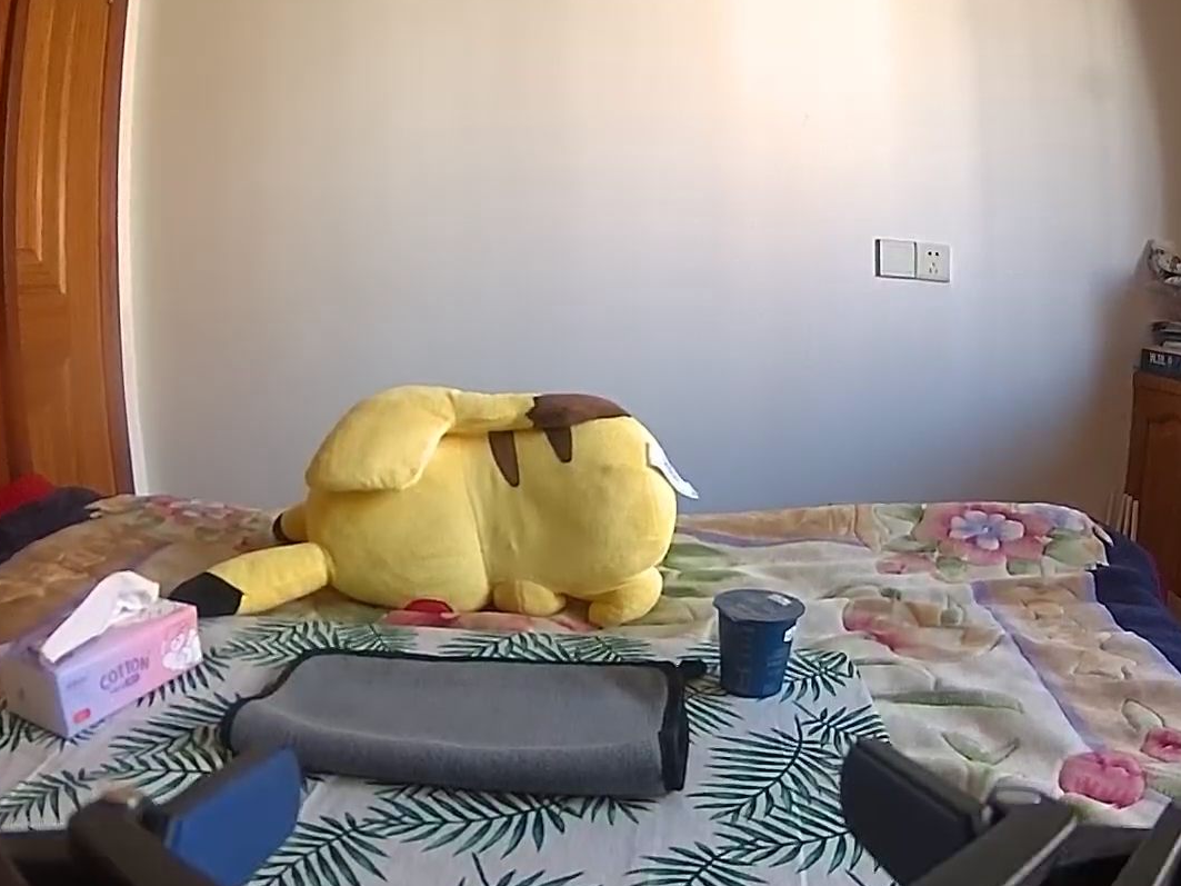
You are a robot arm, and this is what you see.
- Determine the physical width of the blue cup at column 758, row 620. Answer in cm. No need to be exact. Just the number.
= 5
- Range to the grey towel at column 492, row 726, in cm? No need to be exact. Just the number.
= 52
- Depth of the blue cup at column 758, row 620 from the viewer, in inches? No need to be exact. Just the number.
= 23
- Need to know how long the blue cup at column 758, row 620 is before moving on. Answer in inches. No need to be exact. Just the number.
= 3
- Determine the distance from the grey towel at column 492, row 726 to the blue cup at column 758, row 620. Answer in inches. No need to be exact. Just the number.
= 8
